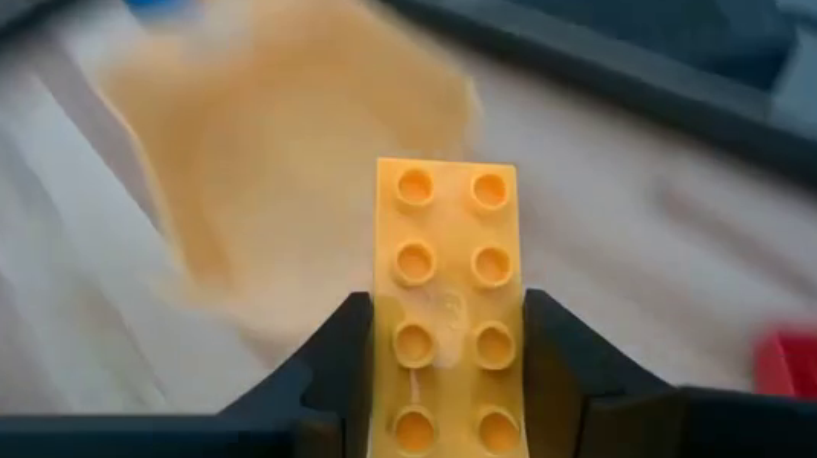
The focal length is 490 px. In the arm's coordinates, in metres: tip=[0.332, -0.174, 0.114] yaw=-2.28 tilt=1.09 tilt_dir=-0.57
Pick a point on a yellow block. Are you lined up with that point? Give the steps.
Yellow block: at (448, 313)
Going straight down, the gripper lands at: (427, 317)
Offset right in the picture ≈ 0.006 m
Offset up in the picture ≈ -0.007 m
Picture right, in the arm's axes = (cos(yaw), sin(yaw)) = (cos(-2.28), sin(-2.28)) = (-0.651, -0.759)
Picture up, in the arm's axes = (-sin(yaw), cos(yaw)) = (0.759, -0.651)
Move = offset right * picture right + offset up * picture up = 0.006 * (-0.651, -0.759) + (-0.007) * (0.759, -0.651) = (-0.009, 0.000) m
New position = tip + move = (0.332, -0.174) + (-0.009, 0.000) = (0.323, -0.174) m
Distance to move = sqrt((-0.009)^2 + 0.000^2) = 0.009 m
Lined up (within 0.02 m)? 0.009 < 0.02, so yes
